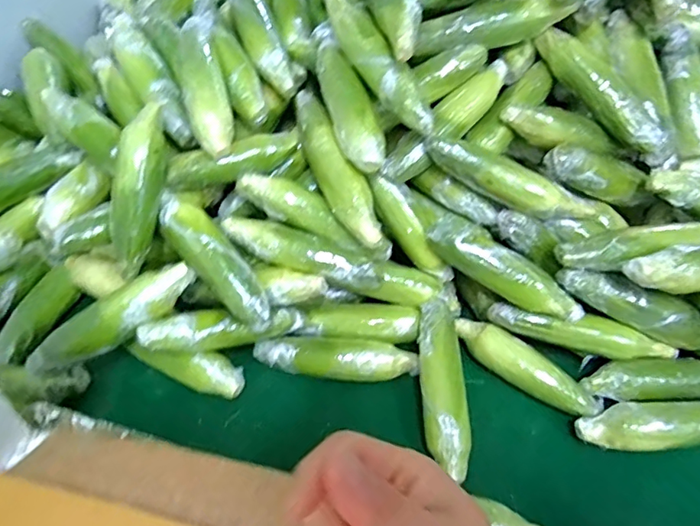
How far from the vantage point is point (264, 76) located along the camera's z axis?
74.0cm

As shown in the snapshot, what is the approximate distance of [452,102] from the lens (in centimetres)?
70.0

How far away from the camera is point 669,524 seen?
0.632m

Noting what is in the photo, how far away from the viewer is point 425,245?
709 millimetres

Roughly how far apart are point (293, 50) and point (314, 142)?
0.160m

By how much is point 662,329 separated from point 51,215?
0.819 meters

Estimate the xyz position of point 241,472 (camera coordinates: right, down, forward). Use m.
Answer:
(-0.078, 0.150, 0.374)

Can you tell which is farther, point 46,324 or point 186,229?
point 46,324

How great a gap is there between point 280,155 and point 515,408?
1.516ft

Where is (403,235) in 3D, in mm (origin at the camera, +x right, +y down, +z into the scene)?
(74, -37, 716)

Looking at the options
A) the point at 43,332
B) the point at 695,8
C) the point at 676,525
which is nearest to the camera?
the point at 676,525

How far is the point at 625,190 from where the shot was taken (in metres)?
0.747

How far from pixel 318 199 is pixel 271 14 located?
30.6 centimetres

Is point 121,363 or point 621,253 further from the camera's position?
point 121,363

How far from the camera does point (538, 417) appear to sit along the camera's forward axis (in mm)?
695

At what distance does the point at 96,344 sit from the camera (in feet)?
2.084

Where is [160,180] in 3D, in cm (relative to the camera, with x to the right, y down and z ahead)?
(-23.1, -10.1, 64.1)

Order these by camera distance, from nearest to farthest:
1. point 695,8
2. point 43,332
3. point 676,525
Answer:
point 676,525 → point 43,332 → point 695,8

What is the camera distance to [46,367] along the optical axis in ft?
2.063

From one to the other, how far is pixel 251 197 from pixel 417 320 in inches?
11.05

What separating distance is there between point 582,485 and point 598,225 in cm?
33.3

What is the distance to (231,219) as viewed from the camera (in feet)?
2.287

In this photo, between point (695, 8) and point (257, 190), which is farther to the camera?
point (695, 8)
